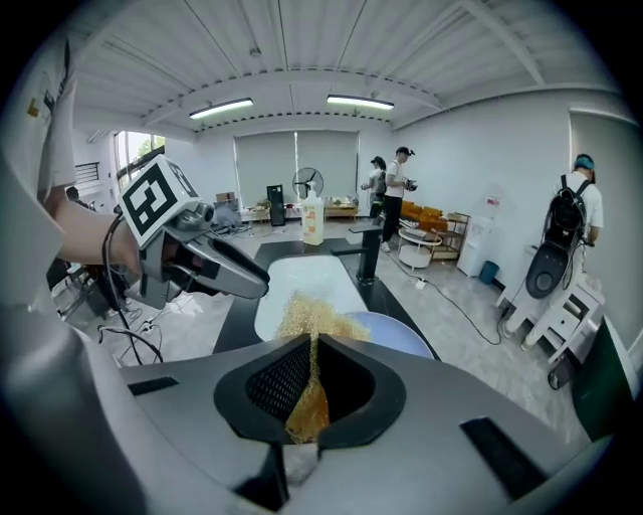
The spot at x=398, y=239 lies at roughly 287.4cm from the camera.
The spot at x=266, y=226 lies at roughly 370.4cm from the camera.
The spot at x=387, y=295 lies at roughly 42.2cm from the camera.
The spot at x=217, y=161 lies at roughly 313.3cm from the camera.
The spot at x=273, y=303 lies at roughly 50.1cm from the camera.
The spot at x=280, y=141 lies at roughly 322.6cm from the camera.
